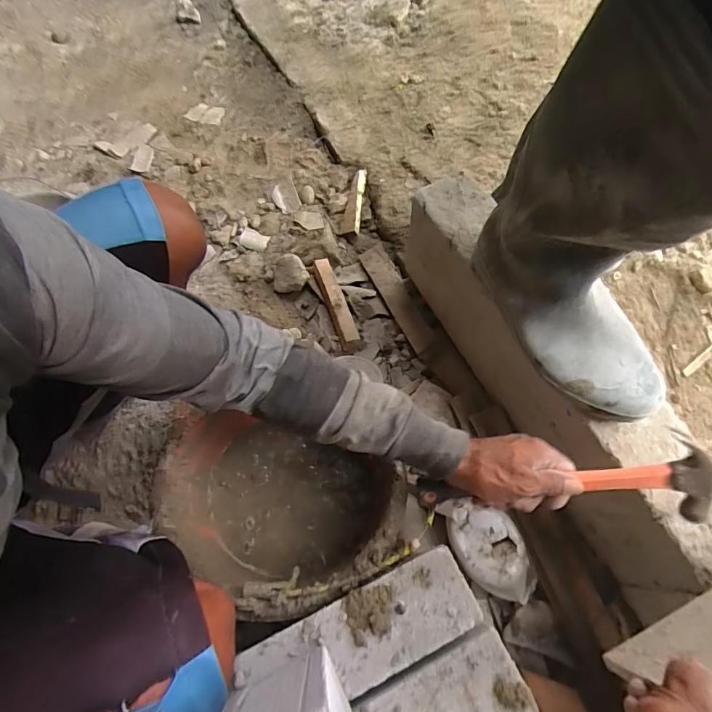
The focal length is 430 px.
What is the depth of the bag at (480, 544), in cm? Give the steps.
Edges: (467, 497), (521, 604)
Real size ~ 16.8 cm
Apparent size = sqrt((521 - 467)**2 + (604 - 497)**2) = 120 px
Distance = focal length * real size / apparent size = 430 * 16.8 / 120 = 60.2 cm
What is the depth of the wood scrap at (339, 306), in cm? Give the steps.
Edges: (319, 259), (354, 352)
Real size ~ 18.8 cm
Apparent size = sqrt((354 - 319)**2 + (352 - 259)**2) = 99 px
Distance = focal length * real size / apparent size = 430 * 18.8 / 99 = 81.7 cm
